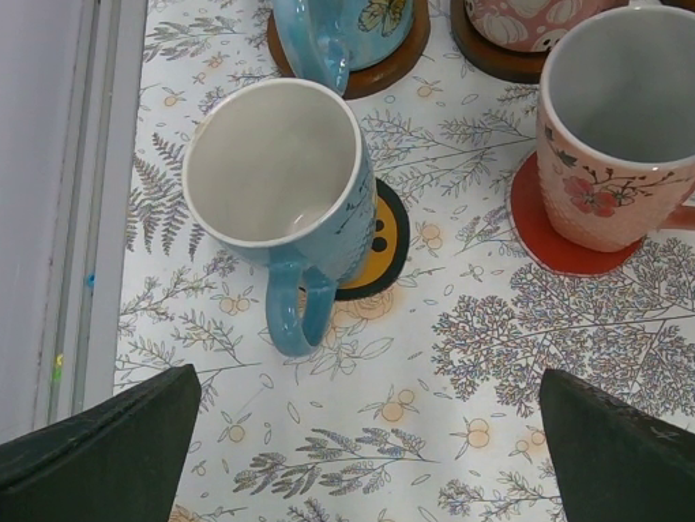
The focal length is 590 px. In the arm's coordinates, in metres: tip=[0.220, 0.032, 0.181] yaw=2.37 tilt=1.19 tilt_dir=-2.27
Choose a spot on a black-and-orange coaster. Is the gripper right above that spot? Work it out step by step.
Black-and-orange coaster: pixel (374, 281)
Where the gripper would land: (425, 444)
Error right in the picture ~ -0.028 m
Error up in the picture ~ 0.093 m
Picture right, in the arm's axes = (cos(yaw), sin(yaw)) = (cos(2.37), sin(2.37)) = (-0.717, 0.697)
Picture up, in the arm's axes = (-sin(yaw), cos(yaw)) = (-0.697, -0.717)
Move = error right * picture right + error up * picture up = -0.028 * (-0.717, 0.697) + 0.093 * (-0.697, -0.717) = (-0.045, -0.086) m
New position = tip + move = (0.220, 0.032) + (-0.045, -0.086) = (0.175, -0.054) m
Distance to move = sqrt((-0.045)**2 + (-0.086)**2) = 0.097 m
Lined up (within 0.02 m)? 0.097 >= 0.02, so no
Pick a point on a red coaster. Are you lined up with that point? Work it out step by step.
Red coaster: pixel (566, 258)
Where the gripper would land: (425, 444)
Error right in the picture ~ 0.081 m
Error up in the picture ~ 0.100 m
Picture right, in the arm's axes = (cos(yaw), sin(yaw)) = (cos(2.37), sin(2.37)) = (-0.717, 0.697)
Picture up, in the arm's axes = (-sin(yaw), cos(yaw)) = (-0.697, -0.717)
Move = error right * picture right + error up * picture up = 0.081 * (-0.717, 0.697) + 0.100 * (-0.697, -0.717) = (-0.128, -0.015) m
New position = tip + move = (0.220, 0.032) + (-0.128, -0.015) = (0.092, 0.017) m
Distance to move = sqrt((-0.128)**2 + (-0.015)**2) = 0.129 m
Lined up (within 0.02 m)? 0.129 >= 0.02, so no
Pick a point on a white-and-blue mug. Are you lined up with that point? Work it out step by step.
White-and-blue mug: pixel (277, 162)
Where the gripper would land: (425, 444)
Error right in the picture ~ -0.070 m
Error up in the picture ~ 0.142 m
Picture right, in the arm's axes = (cos(yaw), sin(yaw)) = (cos(2.37), sin(2.37)) = (-0.717, 0.697)
Picture up, in the arm's axes = (-sin(yaw), cos(yaw)) = (-0.697, -0.717)
Move = error right * picture right + error up * picture up = -0.070 * (-0.717, 0.697) + 0.142 * (-0.697, -0.717) = (-0.049, -0.151) m
New position = tip + move = (0.220, 0.032) + (-0.049, -0.151) = (0.171, -0.119) m
Distance to move = sqrt((-0.049)**2 + (-0.151)**2) = 0.159 m
Lined up (within 0.02 m)? 0.159 >= 0.02, so no
